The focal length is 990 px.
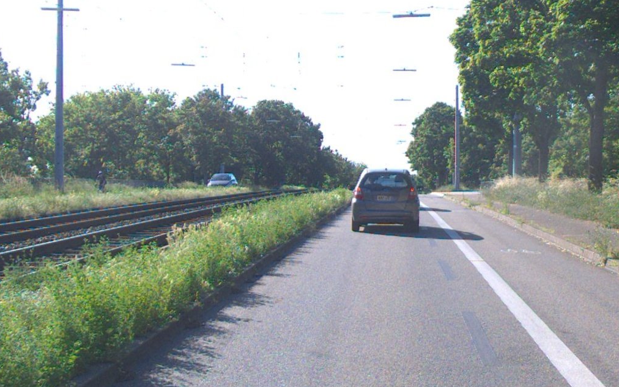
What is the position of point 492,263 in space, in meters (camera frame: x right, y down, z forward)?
(2.91, 1.07, 15.54)

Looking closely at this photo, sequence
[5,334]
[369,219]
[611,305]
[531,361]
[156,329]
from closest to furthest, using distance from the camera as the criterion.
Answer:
1. [5,334]
2. [531,361]
3. [156,329]
4. [611,305]
5. [369,219]

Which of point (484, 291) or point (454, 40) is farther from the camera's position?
point (454, 40)

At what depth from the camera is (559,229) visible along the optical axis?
74.3 feet

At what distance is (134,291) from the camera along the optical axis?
8.10 m

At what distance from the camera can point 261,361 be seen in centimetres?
784

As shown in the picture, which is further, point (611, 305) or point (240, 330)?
point (611, 305)

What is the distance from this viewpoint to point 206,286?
435 inches

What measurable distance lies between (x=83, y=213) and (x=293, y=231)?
11139 millimetres

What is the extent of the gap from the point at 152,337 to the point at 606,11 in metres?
15.2

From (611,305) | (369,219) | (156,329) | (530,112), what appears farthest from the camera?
(530,112)

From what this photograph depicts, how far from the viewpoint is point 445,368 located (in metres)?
7.43

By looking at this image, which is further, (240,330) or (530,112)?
(530,112)

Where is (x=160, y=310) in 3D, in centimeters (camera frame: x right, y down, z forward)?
(-133, 100, 915)

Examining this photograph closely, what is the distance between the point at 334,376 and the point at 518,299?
4.65m

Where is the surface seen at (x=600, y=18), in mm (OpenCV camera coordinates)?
(6115, -3519, 20191)

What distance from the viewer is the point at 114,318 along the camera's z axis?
7535mm

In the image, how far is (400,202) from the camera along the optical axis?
75.9 ft

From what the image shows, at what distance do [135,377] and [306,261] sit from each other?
339 inches

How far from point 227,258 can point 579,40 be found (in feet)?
40.1

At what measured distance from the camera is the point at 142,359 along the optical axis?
783cm

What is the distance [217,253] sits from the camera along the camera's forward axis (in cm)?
1200

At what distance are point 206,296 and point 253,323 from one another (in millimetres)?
1182
